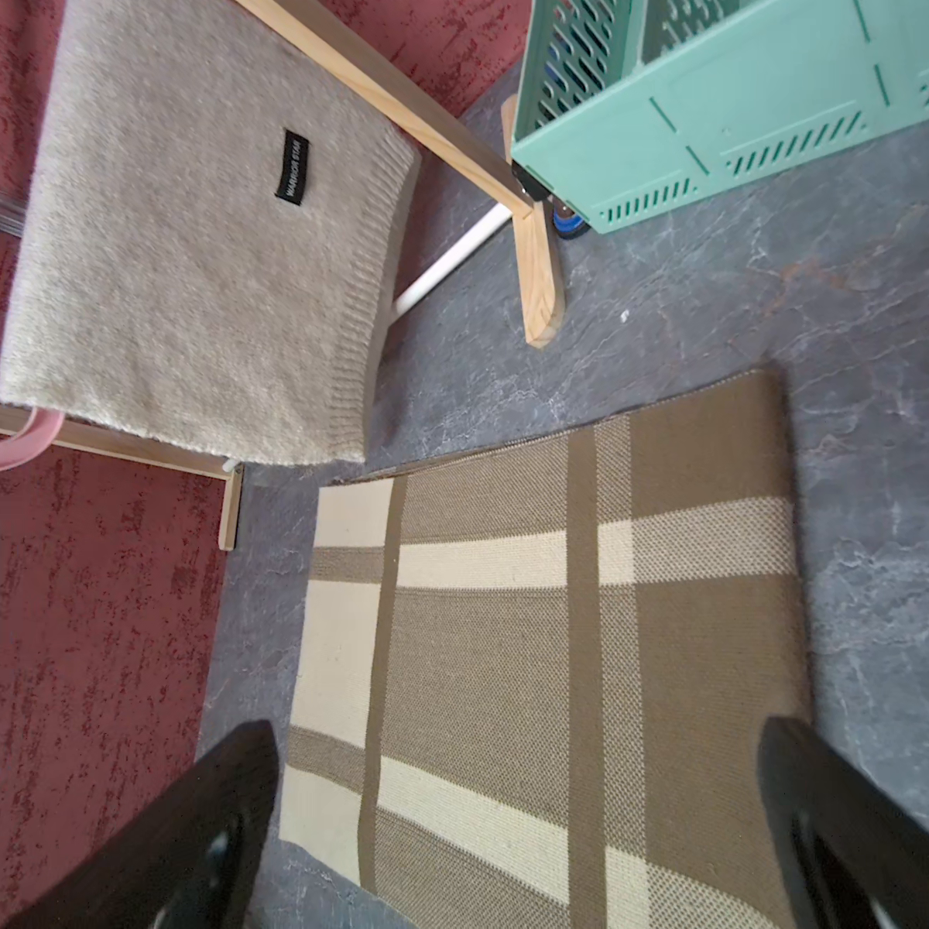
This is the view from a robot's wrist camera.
Where's the beige knit cloth at (x=201, y=304) relative to the claw, left or right?
left

gripper pushed 15cm where it points... still short of the beige knit cloth at (x=201, y=304)?
yep

I'd like to know the vertical offset, gripper frame, from my fingers' line to the beige knit cloth at (x=201, y=304).
1.4cm up

